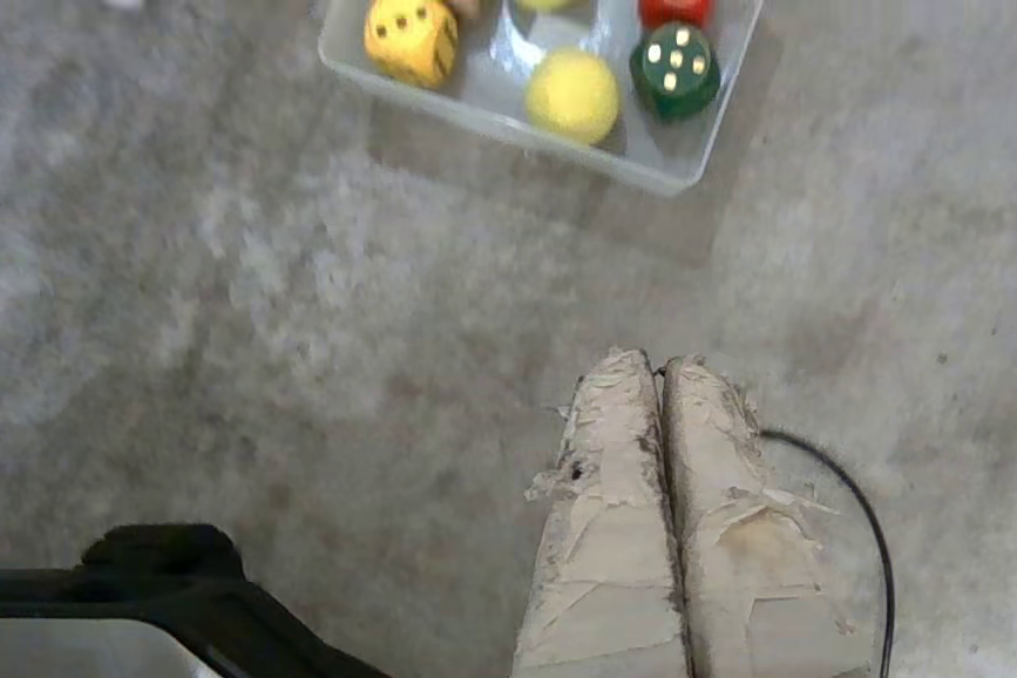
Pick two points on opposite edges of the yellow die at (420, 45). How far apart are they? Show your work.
Physical span ≈ 6.3 cm
Edges: (364, 45), (458, 45)
Apparent span = 458 - 364 = 94 px
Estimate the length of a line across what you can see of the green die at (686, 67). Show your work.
Physical span ≈ 5.5 cm
Edges: (636, 87), (715, 56)
Apparent span = sqrt((715 - 636)^2 + (87 - 56)^2) = 85 px
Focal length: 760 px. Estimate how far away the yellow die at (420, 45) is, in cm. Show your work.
Depth = focal length * physical span / apparent span = 760 * 6.3 / 94 = 50.9 cm
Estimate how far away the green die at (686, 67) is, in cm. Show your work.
Depth = focal length * physical span / apparent span = 760 * 5.5 / 85 = 49.2 cm
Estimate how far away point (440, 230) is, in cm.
56.1
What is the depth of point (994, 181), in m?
0.54
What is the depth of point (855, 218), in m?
0.55
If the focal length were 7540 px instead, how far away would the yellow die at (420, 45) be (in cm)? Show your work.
Depth = focal length * physical span / apparent span = 7540 * 6.3 / 94 = 505.3 cm
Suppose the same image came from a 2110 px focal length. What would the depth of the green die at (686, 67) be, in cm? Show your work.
Depth = focal length * physical span / apparent span = 2110 * 5.5 / 85 = 136.5 cm
